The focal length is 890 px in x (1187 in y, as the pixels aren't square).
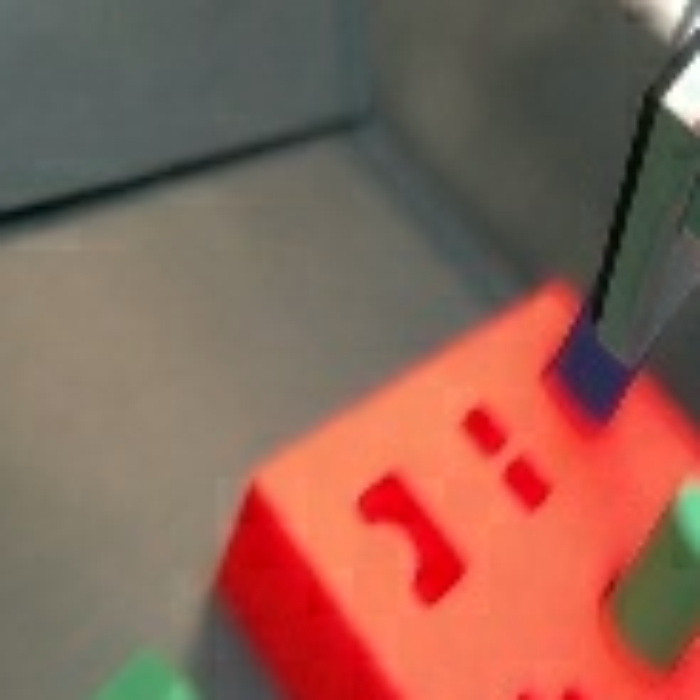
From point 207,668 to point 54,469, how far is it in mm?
86

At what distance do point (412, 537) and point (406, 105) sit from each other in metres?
0.30

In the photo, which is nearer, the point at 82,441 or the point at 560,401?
the point at 82,441

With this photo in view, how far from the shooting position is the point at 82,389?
38.4 cm

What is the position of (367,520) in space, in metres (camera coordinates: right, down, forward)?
(0.007, 0.050, 0.360)

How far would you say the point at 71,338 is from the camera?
39.8 centimetres

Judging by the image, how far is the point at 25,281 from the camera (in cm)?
40.6

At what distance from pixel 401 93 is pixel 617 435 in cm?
25.0

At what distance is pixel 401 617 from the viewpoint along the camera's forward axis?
0.32 metres

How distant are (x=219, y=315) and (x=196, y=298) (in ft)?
0.04

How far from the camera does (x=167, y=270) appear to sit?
17.63 inches

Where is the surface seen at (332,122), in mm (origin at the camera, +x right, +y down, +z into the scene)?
(-11, -114, 585)

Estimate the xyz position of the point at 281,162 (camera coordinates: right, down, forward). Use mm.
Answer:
(-41, -87, 541)

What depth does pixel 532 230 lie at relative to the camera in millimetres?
557

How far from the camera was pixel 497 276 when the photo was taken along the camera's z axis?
56.6 centimetres

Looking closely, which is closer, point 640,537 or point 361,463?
point 361,463

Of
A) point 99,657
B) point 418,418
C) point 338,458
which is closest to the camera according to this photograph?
point 99,657

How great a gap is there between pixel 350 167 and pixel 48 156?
0.666ft

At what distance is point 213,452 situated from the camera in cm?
39.4

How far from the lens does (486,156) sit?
1.864ft

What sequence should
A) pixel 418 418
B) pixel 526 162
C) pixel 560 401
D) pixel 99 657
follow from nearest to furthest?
pixel 99 657 → pixel 418 418 → pixel 560 401 → pixel 526 162

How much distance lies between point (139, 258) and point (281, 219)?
3.74 inches
